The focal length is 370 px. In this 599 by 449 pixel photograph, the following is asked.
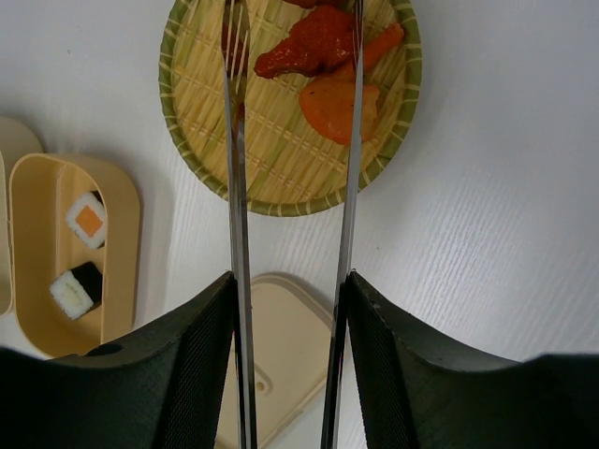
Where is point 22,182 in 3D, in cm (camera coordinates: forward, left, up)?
(30.5, 23.3, 3.8)

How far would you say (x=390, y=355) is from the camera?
7.8 centimetres

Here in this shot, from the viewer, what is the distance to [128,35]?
282 mm

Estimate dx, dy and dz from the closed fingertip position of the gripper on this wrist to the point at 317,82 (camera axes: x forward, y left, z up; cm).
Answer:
(7.1, -1.5, 10.8)

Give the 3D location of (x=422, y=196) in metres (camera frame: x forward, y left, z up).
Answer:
(0.245, -0.083, 0.021)

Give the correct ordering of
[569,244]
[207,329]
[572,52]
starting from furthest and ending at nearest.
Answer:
[569,244], [572,52], [207,329]

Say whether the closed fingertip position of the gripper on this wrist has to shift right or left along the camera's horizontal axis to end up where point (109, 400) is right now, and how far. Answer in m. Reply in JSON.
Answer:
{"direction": "left", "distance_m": 0.023}

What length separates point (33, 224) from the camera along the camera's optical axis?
32.5 centimetres

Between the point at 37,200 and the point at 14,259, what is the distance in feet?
0.182

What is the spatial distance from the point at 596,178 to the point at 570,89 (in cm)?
5.4

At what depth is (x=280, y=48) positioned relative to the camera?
0.719 feet

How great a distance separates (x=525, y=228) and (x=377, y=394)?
19.2cm

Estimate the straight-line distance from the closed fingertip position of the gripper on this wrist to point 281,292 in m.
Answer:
0.142

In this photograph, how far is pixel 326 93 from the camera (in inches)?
8.59

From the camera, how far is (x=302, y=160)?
25.2 cm

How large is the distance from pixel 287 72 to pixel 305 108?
3.0 centimetres

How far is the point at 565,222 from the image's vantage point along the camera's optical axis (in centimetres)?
22.3

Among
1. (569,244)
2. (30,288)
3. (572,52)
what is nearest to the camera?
(572,52)

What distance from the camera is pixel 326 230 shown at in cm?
27.2

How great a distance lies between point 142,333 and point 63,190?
0.311 metres

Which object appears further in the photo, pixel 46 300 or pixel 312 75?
pixel 46 300

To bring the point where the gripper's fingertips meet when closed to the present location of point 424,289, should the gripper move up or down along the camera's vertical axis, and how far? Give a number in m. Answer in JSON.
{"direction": "down", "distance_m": 0.024}

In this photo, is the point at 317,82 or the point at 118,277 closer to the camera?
the point at 317,82

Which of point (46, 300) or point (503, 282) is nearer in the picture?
point (503, 282)

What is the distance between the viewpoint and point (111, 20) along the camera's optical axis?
283 millimetres

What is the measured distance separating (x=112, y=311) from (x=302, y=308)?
16.6 centimetres

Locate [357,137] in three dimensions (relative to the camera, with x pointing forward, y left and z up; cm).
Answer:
(21.5, -3.4, 5.3)
